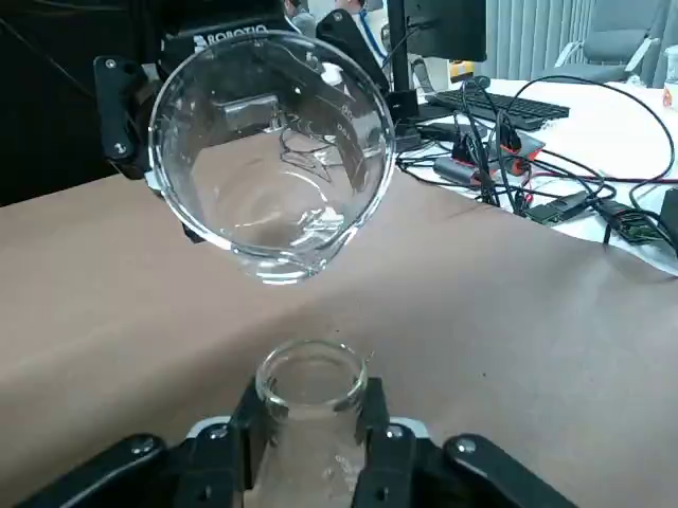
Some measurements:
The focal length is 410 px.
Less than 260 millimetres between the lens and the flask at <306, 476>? yep
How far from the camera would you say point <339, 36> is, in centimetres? about 22.3 centimetres
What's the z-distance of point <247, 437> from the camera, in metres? about 0.120 metres
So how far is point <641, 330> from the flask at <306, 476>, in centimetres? about 32.4 centimetres
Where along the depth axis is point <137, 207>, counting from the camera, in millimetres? about 833 millimetres
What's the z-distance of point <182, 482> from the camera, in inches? about 3.3 inches
